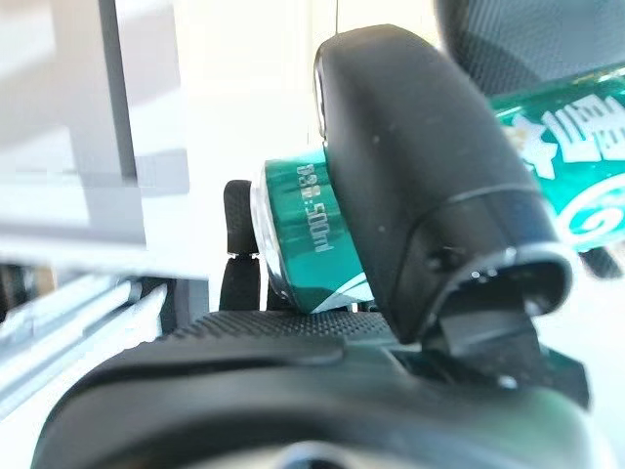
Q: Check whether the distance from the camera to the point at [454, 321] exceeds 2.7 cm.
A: yes
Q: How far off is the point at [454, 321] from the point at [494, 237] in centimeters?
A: That's roughly 1.6 cm.
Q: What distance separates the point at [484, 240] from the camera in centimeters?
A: Roughly 4.1 cm.
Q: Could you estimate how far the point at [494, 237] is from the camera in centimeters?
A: Depth: 4.1 cm.
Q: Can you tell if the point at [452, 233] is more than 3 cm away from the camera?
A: yes
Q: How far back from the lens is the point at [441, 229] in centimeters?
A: Around 4.3 cm.
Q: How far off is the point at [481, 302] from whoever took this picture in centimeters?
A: It's about 4.9 cm away.
